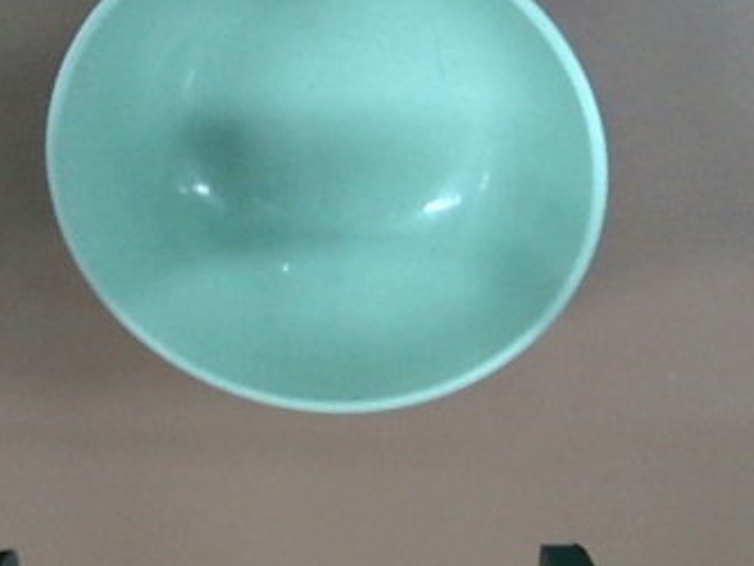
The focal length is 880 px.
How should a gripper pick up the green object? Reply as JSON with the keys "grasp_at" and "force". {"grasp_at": "rim", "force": "gentle"}
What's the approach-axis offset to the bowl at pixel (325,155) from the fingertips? 10.5cm
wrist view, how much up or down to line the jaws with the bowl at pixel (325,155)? Up by 7.2cm
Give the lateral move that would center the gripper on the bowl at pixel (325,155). Right by 0.7cm
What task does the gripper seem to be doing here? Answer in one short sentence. It seems to be approaching an object on a plain surface, perhaps to pick it up.
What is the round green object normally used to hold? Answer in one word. Food
